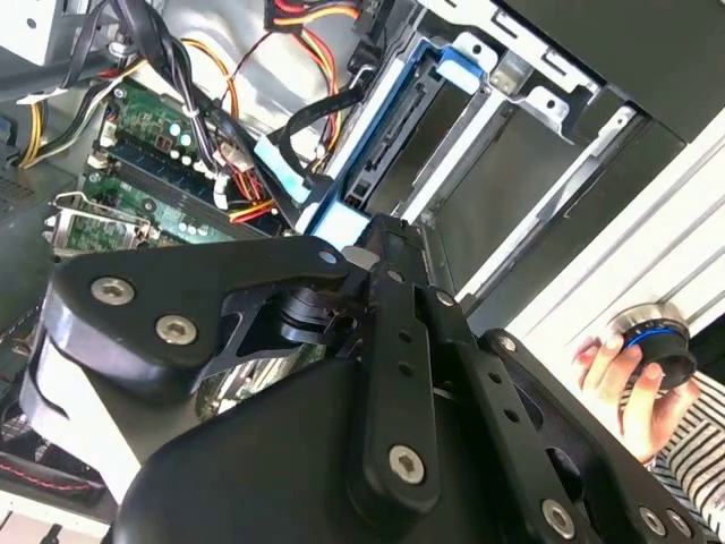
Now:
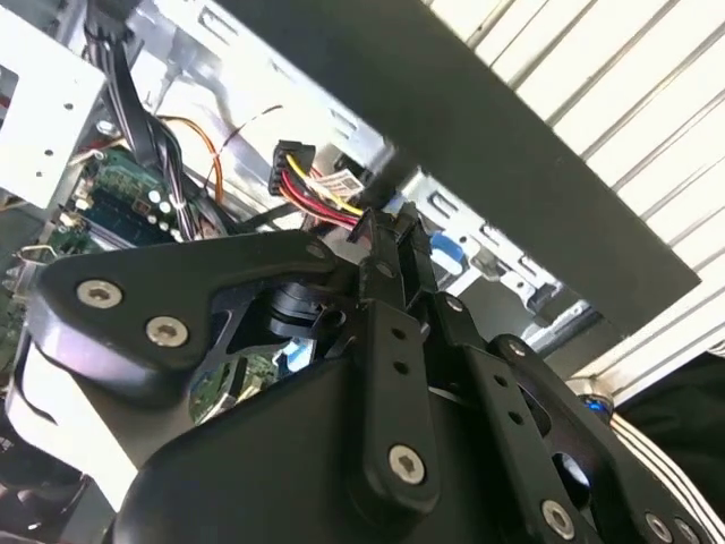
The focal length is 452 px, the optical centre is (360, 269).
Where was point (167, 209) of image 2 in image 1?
[187, 141]
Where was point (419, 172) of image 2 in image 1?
out of view
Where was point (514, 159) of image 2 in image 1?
out of view
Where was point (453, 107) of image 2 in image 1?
out of view
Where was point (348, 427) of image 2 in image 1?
on the gripper
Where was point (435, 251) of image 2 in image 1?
[447, 63]
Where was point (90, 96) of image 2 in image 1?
out of view
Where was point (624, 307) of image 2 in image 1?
[678, 101]
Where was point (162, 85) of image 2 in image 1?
out of view
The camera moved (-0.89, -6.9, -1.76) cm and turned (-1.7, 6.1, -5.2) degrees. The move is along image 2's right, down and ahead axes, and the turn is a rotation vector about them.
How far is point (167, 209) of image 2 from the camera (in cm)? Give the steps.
Match in image 1: (187, 141)
Lens distortion: small
Corrected for the turn = (187, 141) rotated by (1.7, -6.1, 5.2) degrees = (141, 102)
Parallax in y = 102 − 209 = -107 px
Pixels from centre = 102 − 269 = -167 px
Depth = (focal length × move down − pixels from centre × move ahead) / parallax = (452 × (-6.9) − (-167) × (-1.76)) / (-107) = (-3118.8 − 293.92) / (-107) = -3412.72 / (-107) = 31.9 cm
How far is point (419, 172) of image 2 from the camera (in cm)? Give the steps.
Match in image 1: out of view, so can't triangulate
Depth ≈ 15.4 cm
